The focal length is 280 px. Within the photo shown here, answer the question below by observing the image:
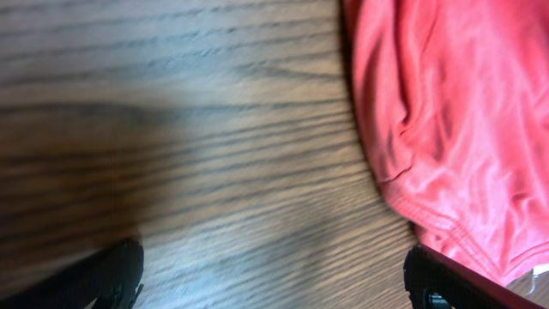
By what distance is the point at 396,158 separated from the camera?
0.127 metres

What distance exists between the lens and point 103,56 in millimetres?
87

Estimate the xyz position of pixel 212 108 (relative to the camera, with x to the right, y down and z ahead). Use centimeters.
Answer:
(-2.3, -1.7, 10.3)

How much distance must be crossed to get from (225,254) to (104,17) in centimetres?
9.3

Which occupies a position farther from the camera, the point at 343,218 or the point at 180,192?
the point at 343,218

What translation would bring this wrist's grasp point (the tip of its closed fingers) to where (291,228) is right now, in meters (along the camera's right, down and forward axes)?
(0.008, -0.001, 0.030)

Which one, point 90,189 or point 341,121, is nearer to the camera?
point 90,189

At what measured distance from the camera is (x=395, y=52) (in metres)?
0.135

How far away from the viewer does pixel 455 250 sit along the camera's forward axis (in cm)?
16.6

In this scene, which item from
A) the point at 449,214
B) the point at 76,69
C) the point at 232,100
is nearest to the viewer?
the point at 76,69

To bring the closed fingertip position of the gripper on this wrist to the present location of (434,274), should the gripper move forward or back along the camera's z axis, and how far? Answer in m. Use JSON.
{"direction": "back", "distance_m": 0.017}

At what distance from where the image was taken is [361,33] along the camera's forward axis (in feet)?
0.398

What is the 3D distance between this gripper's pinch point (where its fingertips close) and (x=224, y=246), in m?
0.026

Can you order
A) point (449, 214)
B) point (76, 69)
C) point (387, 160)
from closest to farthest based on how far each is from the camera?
point (76, 69) < point (387, 160) < point (449, 214)

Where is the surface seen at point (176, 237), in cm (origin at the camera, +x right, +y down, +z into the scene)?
(-3.7, 3.1, 10.3)

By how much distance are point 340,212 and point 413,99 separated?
0.219 ft

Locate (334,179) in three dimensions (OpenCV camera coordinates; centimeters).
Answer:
(2.8, 1.2, 13.3)

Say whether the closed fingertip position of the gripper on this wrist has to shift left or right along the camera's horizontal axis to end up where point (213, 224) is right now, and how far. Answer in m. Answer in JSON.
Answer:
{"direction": "left", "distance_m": 0.023}

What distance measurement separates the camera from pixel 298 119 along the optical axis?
4.73 inches

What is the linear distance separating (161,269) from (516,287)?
28.1 cm

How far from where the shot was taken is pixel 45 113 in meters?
0.082

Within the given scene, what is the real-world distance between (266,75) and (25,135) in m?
0.080

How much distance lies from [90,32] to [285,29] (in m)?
0.068

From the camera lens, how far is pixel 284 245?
0.410 ft

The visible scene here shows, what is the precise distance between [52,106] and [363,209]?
135 millimetres

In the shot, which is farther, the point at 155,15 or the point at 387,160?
the point at 387,160

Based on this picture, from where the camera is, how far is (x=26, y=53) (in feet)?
0.258
